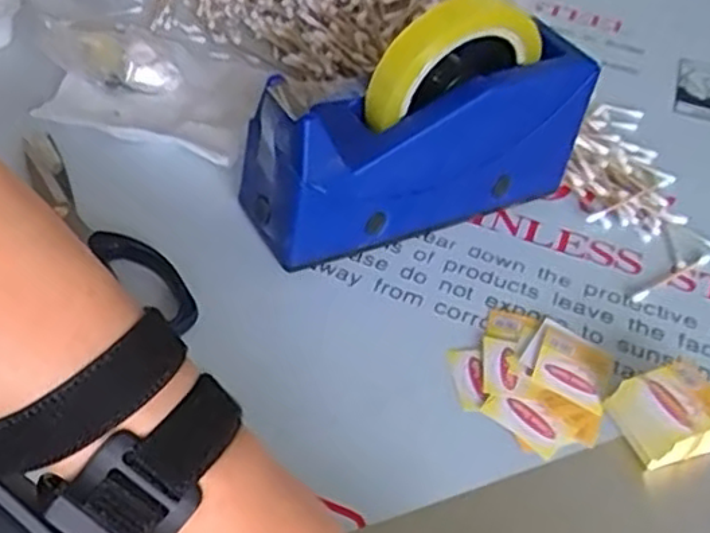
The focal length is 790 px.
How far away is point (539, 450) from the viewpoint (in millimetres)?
397

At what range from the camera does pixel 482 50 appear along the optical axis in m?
0.468

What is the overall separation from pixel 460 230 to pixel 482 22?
13.2 cm

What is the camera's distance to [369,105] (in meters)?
0.450

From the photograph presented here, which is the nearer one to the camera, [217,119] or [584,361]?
[584,361]

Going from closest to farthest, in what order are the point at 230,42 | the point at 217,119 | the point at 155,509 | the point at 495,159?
the point at 155,509 → the point at 495,159 → the point at 217,119 → the point at 230,42

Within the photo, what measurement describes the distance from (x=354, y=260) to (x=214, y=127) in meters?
0.144

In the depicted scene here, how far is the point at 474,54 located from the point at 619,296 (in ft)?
0.545

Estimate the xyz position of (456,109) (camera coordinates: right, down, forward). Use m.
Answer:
(0.054, -0.085, 0.440)

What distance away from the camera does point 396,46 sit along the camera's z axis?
0.443 m

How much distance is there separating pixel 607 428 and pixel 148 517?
0.260 m

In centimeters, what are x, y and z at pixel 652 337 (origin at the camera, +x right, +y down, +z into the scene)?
(16.8, 4.1, 46.7)

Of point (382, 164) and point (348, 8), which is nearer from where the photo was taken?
point (382, 164)

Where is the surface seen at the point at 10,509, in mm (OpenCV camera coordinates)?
(-116, 82, 255)

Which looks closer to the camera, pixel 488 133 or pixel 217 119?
pixel 488 133

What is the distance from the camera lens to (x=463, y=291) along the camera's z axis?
47.5cm

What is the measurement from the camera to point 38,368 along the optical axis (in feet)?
0.731

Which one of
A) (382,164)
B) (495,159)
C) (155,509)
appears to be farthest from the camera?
(495,159)

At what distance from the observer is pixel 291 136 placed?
16.41 inches

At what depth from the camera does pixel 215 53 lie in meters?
0.618

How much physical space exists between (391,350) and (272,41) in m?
0.309

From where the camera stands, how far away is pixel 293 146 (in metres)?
0.417

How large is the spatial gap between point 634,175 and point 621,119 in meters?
0.082
